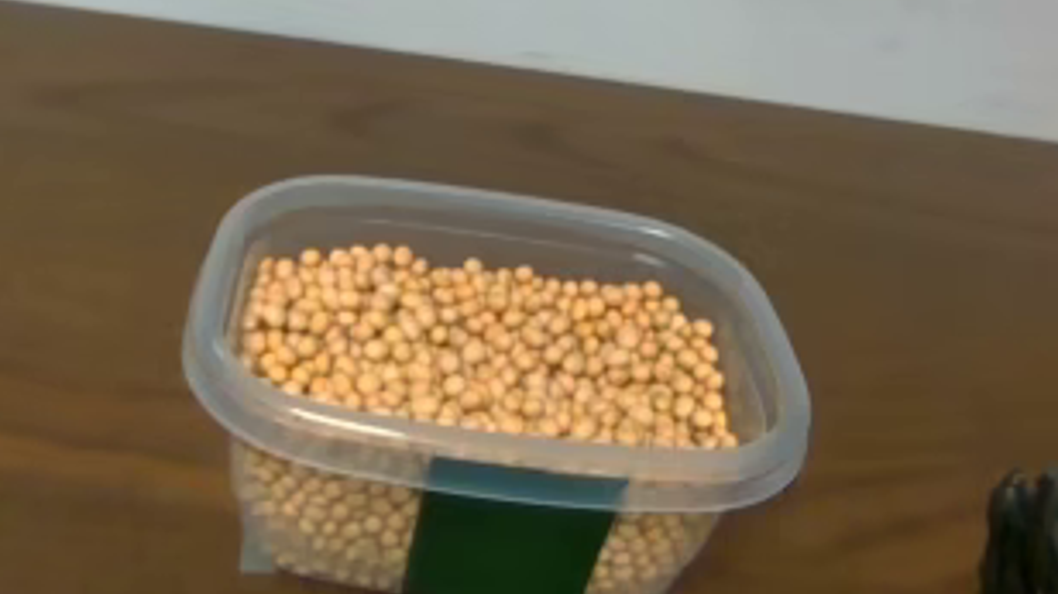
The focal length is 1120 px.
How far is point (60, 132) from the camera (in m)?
0.498
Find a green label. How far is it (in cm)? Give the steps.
Position in the image: (503, 554)
Edges: (421, 518), (594, 561)
Span in the image = sqrt((594 - 421)^2 + (561 - 518)^2) = 178 px
Physical span: about 4.5 cm
Distance from the camera = focal length * physical span / span in the image = 1120 * 4.5 / 178 = 28.3 cm
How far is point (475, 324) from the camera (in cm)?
32.0
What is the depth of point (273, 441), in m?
0.252
